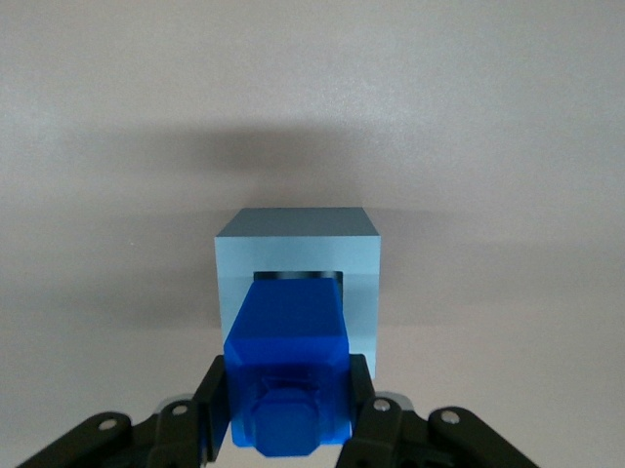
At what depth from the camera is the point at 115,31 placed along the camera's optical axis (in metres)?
0.251

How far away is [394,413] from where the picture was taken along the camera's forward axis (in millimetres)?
102

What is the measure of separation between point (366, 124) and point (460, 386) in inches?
9.16

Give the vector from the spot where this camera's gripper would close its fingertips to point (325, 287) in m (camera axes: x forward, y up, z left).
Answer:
(0.034, 0.027, -0.014)

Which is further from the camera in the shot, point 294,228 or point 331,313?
point 294,228

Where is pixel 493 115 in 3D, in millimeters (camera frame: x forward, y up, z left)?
(267, 85, -126)

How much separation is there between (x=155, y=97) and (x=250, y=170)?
0.268 feet

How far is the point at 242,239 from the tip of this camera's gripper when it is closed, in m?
0.077

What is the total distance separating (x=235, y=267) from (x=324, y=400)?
96 mm

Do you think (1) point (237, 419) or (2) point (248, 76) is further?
(2) point (248, 76)

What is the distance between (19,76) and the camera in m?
0.256

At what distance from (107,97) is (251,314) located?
0.204 metres

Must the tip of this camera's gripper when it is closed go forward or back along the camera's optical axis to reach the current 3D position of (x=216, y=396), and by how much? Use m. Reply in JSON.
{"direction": "back", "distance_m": 0.034}

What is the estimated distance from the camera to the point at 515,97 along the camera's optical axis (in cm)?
26.4

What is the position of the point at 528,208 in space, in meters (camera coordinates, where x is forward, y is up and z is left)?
(0.283, 0.020, -0.160)

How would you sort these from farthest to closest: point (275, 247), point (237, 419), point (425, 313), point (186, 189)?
point (425, 313) → point (186, 189) → point (275, 247) → point (237, 419)

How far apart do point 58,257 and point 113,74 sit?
0.145 metres

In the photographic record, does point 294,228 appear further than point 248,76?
No

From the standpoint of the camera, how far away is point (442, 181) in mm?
277

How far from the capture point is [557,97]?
0.868 ft

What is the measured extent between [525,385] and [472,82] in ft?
0.834

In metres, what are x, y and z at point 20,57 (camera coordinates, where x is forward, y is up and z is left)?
(0.254, 0.121, 0.201)

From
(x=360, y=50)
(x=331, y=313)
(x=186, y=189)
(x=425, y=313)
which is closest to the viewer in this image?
(x=331, y=313)

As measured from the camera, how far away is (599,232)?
288 mm

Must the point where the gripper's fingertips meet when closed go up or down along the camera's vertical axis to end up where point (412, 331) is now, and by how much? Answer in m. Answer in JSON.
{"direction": "down", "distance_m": 0.025}

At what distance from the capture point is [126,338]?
0.306 m

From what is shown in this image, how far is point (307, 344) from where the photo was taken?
0.446ft
